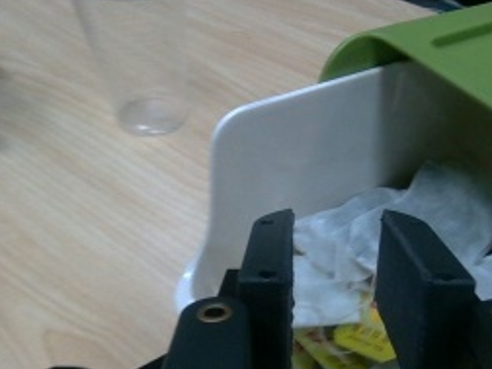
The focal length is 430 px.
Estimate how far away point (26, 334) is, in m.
0.187
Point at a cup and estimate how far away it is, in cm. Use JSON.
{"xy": [131, 22], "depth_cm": 21.8}
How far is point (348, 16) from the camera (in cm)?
43.6
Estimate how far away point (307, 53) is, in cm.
37.8
